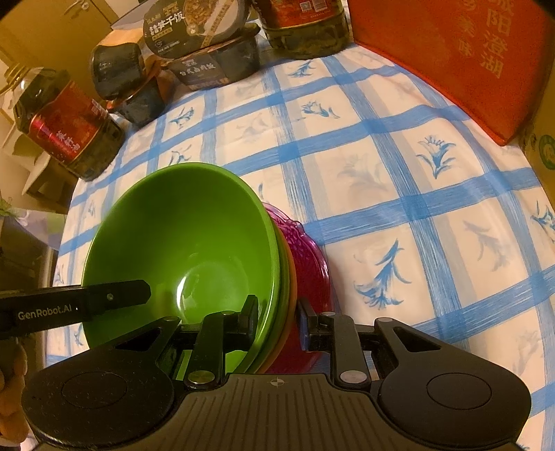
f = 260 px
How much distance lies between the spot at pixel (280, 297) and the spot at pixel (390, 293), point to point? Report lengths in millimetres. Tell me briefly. distance from the spot at pixel (280, 297) to the spot at pixel (390, 293) is roughly 146 mm
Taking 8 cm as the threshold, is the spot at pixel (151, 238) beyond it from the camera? yes
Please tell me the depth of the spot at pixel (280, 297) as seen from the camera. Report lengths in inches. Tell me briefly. The estimated depth of the spot at pixel (280, 297) from the camera is 4.4 in.
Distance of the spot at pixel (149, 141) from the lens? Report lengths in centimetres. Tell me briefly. From the lens, the spot at pixel (149, 141) is about 43.2 cm away.
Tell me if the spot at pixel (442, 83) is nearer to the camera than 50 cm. yes
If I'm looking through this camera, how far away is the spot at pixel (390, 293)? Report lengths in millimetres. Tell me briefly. Measured from the camera, the spot at pixel (390, 293) is 216 mm away.
